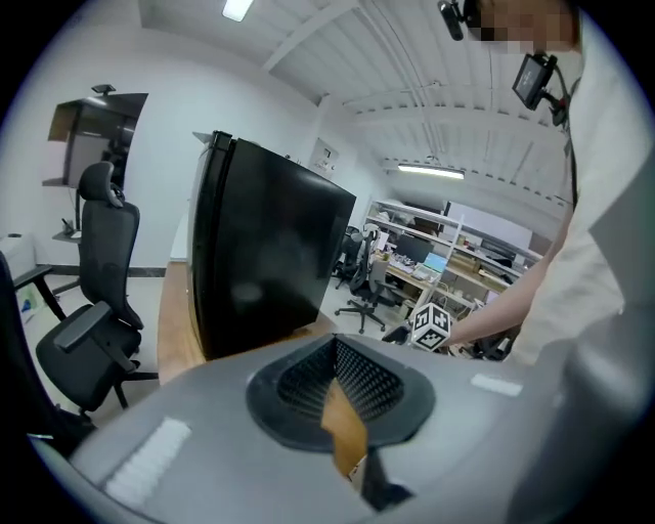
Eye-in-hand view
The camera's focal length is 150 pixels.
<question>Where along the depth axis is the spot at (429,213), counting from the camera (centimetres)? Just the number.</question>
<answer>296.5</answer>
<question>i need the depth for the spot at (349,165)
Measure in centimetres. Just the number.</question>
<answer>247.7</answer>
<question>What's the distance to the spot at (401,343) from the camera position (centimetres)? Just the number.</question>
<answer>40.1</answer>
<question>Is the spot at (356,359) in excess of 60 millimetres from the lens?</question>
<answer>Yep</answer>
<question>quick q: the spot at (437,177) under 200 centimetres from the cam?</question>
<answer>Nope</answer>
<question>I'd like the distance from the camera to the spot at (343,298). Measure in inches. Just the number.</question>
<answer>93.6</answer>
